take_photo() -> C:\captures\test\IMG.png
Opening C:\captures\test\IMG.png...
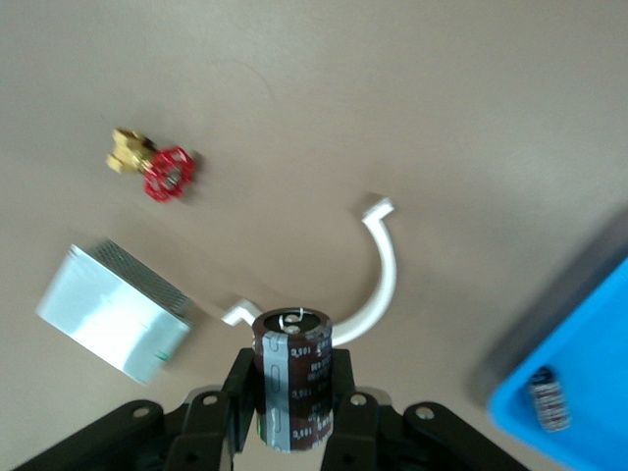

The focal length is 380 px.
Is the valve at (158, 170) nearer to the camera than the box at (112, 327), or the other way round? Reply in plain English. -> Between the box at (112, 327) and the valve at (158, 170), the one more in the foreground is the valve.
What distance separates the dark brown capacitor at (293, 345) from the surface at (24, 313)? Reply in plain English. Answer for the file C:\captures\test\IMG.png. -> The distance of the dark brown capacitor at (293, 345) from the surface at (24, 313) is about 17.8 inches.
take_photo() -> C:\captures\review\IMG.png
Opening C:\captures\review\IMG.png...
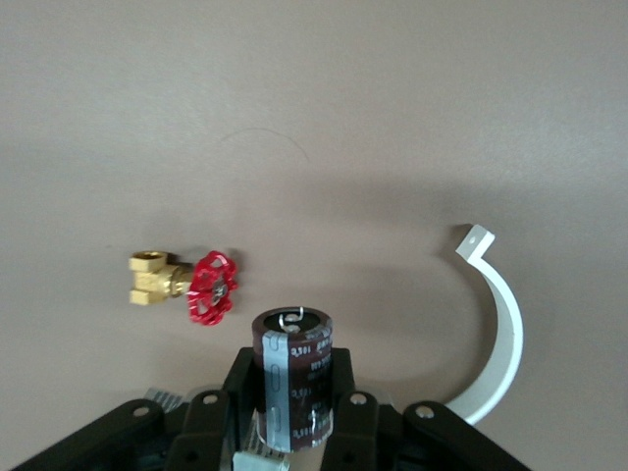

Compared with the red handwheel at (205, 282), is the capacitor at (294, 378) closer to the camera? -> Yes
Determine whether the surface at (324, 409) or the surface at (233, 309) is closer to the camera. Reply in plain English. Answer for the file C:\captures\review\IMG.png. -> Comparing the surface at (324, 409) with the surface at (233, 309), the nearer to the camera is the surface at (324, 409).
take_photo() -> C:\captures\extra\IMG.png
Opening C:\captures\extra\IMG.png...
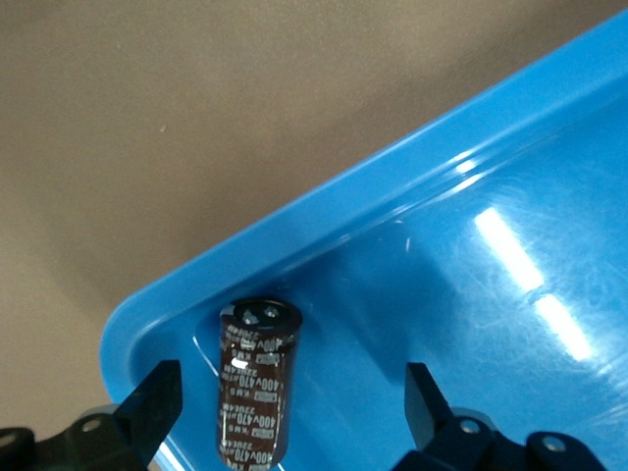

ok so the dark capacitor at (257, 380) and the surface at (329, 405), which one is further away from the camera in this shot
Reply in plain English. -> Ranking the dark capacitor at (257, 380) and the surface at (329, 405) by depth, the farther comes out as the surface at (329, 405).
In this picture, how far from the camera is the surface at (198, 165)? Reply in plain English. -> The camera is separated from the surface at (198, 165) by 5.6 inches.
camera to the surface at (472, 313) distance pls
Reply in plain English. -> The surface at (472, 313) has a depth from the camera of 5.5 inches.
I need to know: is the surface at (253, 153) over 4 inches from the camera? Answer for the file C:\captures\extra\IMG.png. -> Yes
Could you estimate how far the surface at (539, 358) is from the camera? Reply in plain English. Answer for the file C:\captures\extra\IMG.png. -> The estimated depth of the surface at (539, 358) from the camera is 5.6 inches.
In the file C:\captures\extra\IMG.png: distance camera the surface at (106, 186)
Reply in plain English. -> Looking through the camera, the surface at (106, 186) is about 5.9 inches away.
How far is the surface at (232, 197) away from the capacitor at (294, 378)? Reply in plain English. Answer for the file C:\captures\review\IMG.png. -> The segment joining the surface at (232, 197) and the capacitor at (294, 378) has a length of 6.9 inches.
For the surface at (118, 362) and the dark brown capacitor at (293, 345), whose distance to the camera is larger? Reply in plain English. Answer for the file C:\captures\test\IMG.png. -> Of the surface at (118, 362) and the dark brown capacitor at (293, 345), the one farther from the camera is the surface at (118, 362).
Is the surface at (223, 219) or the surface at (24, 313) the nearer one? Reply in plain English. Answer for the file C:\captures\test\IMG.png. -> For the surface at (223, 219) versus the surface at (24, 313), closer to the camera is the surface at (223, 219).
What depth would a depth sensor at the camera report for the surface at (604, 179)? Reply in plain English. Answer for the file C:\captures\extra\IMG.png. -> The surface at (604, 179) has a depth from the camera of 4.8 inches.
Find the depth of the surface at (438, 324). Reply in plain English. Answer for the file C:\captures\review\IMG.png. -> The surface at (438, 324) appears at a camera distance of 11.8 inches.
